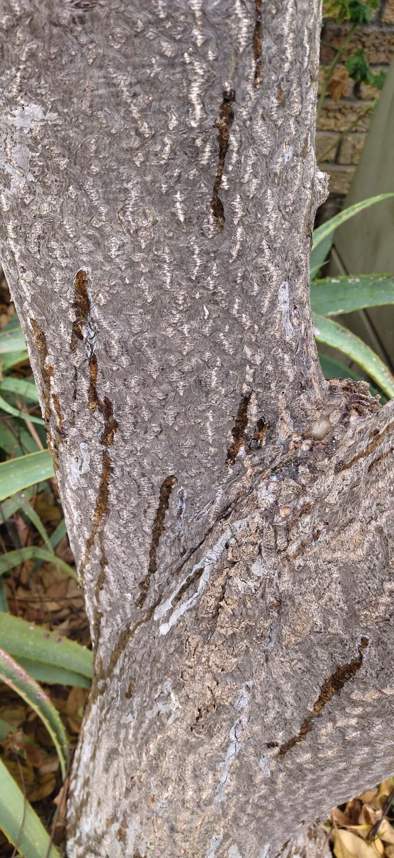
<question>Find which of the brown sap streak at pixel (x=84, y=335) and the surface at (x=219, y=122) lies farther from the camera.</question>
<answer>The brown sap streak at pixel (x=84, y=335) is farther.</answer>
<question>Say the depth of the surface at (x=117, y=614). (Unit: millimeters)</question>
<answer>816 millimeters.</answer>
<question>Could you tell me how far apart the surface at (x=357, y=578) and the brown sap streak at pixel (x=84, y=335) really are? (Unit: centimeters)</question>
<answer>roughly 29.3 centimeters</answer>
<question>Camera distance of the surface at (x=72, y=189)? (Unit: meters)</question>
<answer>Maybe 0.514 meters.</answer>
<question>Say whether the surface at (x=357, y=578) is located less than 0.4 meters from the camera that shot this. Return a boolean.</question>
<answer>False</answer>
